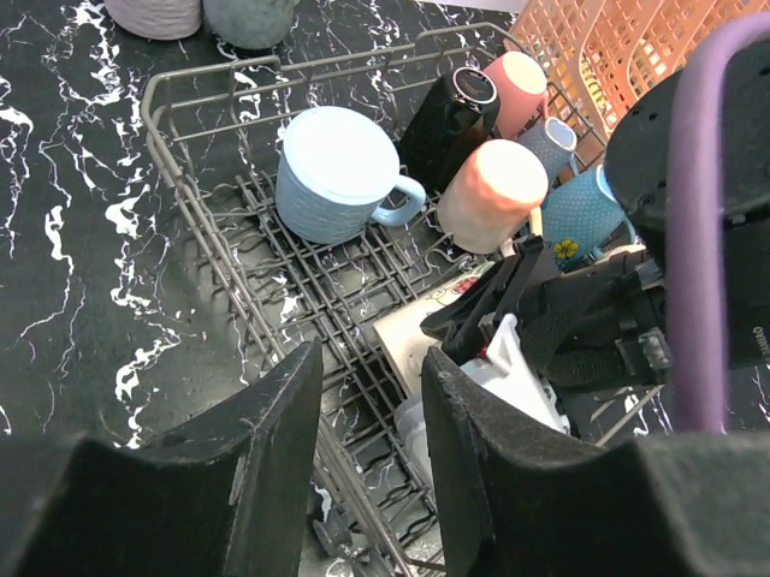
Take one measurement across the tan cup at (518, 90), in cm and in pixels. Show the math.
Physical span ~ 7.7 cm
Edges: (509, 51), (526, 123)
Apparent span = sqrt((526 - 509)**2 + (123 - 51)**2) = 74 px
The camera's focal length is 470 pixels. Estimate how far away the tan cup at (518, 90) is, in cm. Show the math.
Distance from the camera = focal length * physical span / apparent span = 470 * 7.7 / 74 = 48.9 cm
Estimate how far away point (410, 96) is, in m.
0.598
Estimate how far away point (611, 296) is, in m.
0.190
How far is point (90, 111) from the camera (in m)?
0.449
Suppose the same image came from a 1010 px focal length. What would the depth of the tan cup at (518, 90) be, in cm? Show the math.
Distance from the camera = focal length * physical span / apparent span = 1010 * 7.7 / 74 = 105.1 cm
